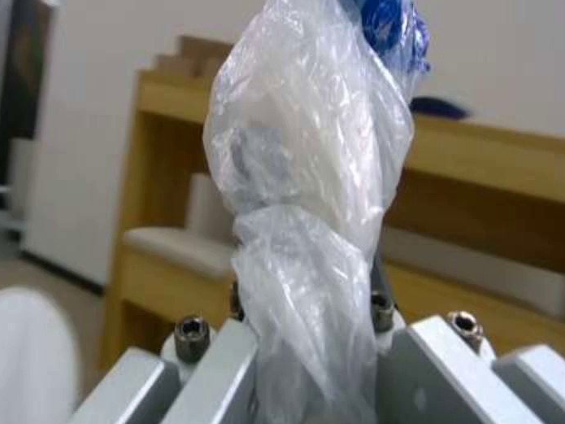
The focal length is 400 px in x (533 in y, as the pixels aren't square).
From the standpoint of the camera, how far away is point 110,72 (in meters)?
1.94

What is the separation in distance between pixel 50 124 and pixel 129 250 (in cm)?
132.6

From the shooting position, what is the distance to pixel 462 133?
967mm

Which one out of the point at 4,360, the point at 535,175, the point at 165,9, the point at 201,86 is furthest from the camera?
the point at 165,9

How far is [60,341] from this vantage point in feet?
1.14

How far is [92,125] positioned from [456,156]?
1743mm

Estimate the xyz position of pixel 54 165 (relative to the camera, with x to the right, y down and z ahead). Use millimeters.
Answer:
(-1243, -190, 2077)

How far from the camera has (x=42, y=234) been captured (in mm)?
2073

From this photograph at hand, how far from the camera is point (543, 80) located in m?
1.31

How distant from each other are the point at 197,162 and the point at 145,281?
0.48 m

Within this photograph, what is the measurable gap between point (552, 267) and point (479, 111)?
1.417 ft

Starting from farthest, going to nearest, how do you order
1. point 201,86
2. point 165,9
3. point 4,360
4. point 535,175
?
point 165,9, point 201,86, point 535,175, point 4,360

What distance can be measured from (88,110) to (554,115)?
200.4 centimetres

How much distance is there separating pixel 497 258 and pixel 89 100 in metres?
1.91

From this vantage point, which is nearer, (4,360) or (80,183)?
(4,360)

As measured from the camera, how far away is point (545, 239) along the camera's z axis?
45.35 inches

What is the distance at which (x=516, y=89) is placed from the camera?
133.3cm

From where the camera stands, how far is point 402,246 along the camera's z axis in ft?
4.72

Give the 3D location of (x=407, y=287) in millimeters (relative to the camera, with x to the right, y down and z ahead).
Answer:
(289, 132, 935)

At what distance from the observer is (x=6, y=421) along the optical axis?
29.7cm

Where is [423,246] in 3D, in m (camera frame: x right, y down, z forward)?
(0.495, 0.092, 1.419)

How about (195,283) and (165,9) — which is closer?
(195,283)

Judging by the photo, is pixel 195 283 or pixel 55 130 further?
pixel 55 130
